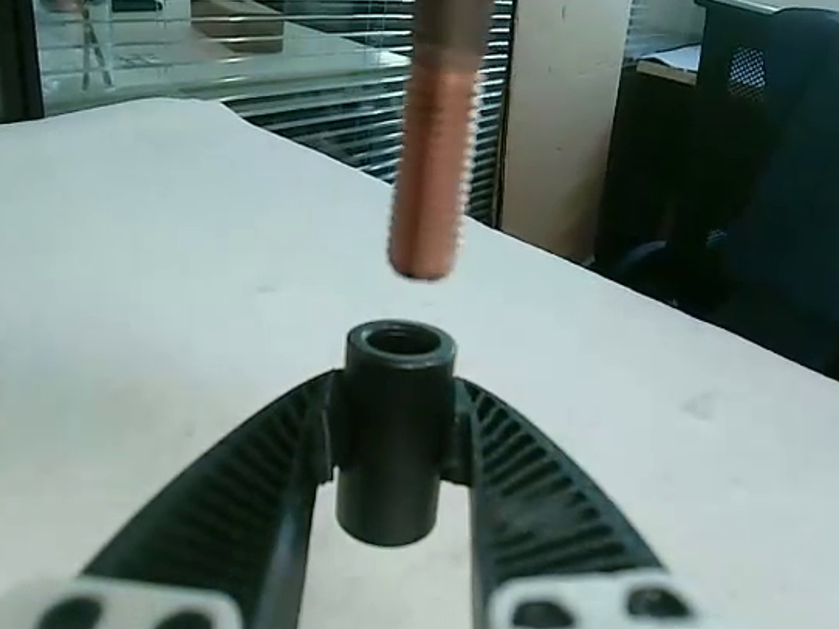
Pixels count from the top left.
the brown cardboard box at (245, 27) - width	57 millimetres
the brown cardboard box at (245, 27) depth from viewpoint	819 millimetres
